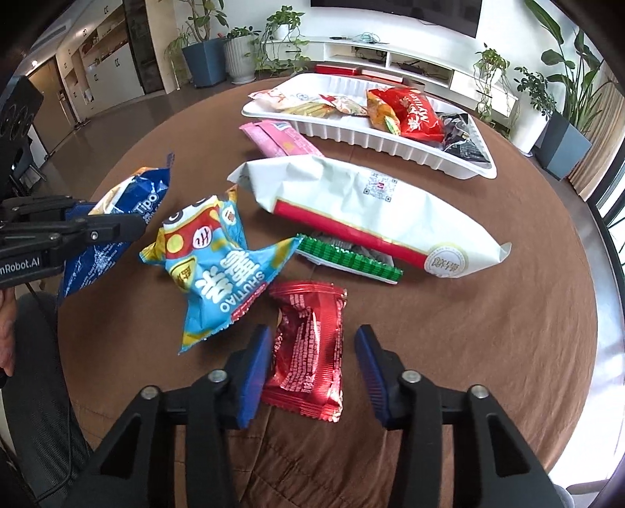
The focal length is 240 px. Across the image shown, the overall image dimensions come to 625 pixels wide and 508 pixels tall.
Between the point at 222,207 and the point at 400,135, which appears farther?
the point at 400,135

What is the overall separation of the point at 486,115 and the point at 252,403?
2164mm

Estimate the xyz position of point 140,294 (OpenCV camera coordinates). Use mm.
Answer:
(-133, 18, 148)

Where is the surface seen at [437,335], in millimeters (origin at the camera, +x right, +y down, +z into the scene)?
(78, 40, 133)

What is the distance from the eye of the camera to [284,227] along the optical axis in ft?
0.581

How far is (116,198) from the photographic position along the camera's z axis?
10.4 cm

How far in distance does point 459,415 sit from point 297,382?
70 mm

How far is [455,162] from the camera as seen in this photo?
184 mm

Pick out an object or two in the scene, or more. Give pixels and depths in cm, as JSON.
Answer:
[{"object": "panda packet", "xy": [214, 258], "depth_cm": 11.1}, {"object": "small red packet", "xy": [308, 351], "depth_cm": 10.8}, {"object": "green packet", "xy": [347, 258], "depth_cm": 14.1}, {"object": "pink packet", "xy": [277, 137], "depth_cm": 18.3}, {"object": "white pouch", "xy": [371, 211], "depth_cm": 13.2}]

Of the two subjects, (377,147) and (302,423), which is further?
(377,147)

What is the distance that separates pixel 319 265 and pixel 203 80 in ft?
8.824

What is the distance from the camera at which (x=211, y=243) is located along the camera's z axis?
11.3 centimetres

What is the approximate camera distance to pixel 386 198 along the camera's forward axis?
13.0 centimetres

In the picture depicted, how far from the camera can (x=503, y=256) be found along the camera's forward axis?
10.6cm

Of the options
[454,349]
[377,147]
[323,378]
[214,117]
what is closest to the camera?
[323,378]

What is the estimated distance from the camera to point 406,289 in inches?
5.87

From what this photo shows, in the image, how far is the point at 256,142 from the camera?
0.187 metres

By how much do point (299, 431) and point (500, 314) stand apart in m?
0.159
